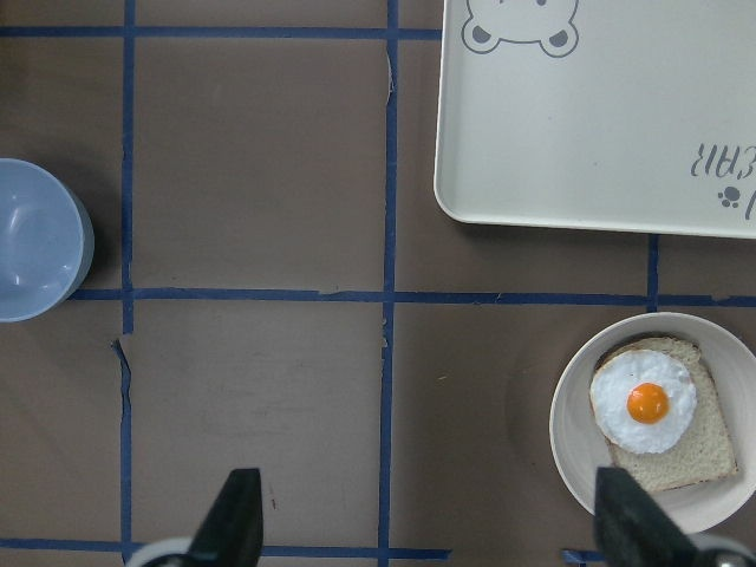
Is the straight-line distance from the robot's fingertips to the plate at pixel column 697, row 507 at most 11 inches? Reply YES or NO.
NO
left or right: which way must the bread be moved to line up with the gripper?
Left
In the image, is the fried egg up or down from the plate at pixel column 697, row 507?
Up
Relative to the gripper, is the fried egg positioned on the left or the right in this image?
Right
